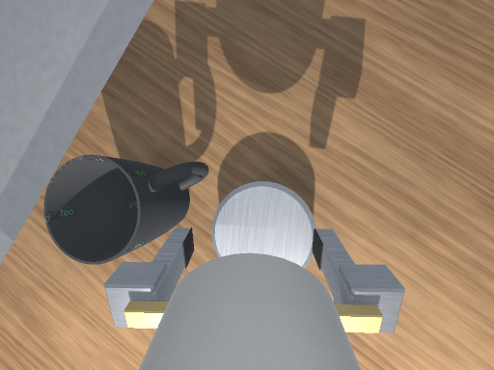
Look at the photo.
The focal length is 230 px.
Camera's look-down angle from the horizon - 80°
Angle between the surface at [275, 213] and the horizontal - 0°
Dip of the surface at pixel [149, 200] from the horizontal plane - 90°
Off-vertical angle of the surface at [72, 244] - 0°
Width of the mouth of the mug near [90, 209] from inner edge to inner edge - 2.6 inches
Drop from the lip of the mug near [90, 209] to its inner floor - 3.3 inches
